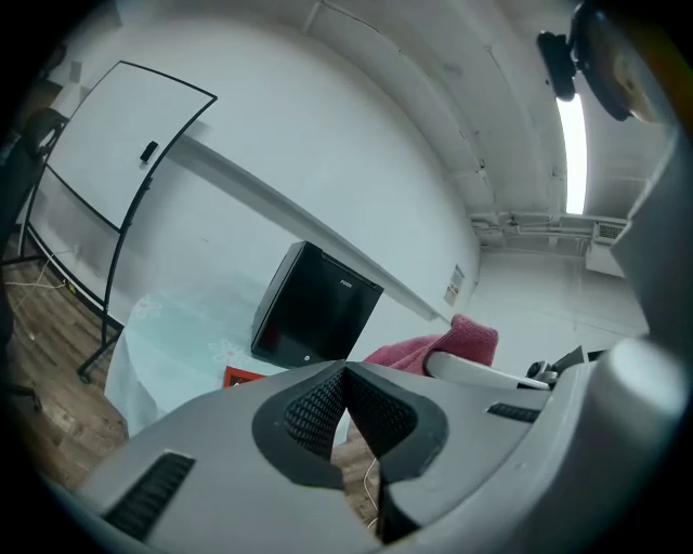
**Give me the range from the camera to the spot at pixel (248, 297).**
Its depth is about 98.5 centimeters.

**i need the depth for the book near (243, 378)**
Depth: 35.5 centimeters.

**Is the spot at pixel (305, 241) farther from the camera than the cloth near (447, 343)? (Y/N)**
Y.

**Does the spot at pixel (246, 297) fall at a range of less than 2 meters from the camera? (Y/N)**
Y.

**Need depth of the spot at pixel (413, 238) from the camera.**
Somewhere near 145.3 centimeters.

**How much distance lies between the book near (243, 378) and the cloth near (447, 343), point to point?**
About 48.5 centimeters.

